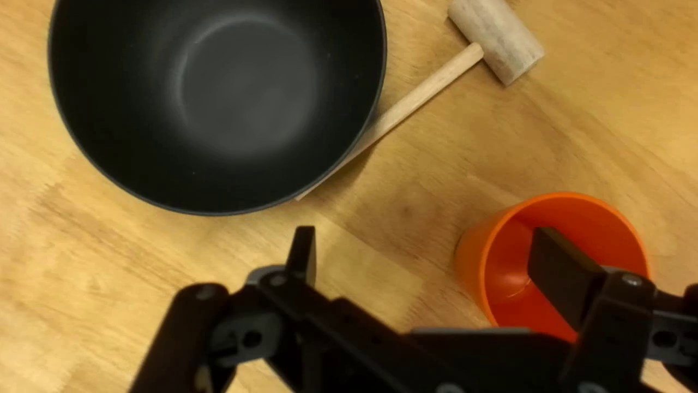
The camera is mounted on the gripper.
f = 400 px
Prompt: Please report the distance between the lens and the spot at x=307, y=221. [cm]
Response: 27 centimetres

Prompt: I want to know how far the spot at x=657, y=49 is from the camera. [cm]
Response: 27 centimetres

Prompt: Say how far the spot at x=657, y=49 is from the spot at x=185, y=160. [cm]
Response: 32 centimetres

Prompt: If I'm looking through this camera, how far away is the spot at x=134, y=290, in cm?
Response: 27 centimetres

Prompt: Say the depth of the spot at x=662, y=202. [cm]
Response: 27 centimetres

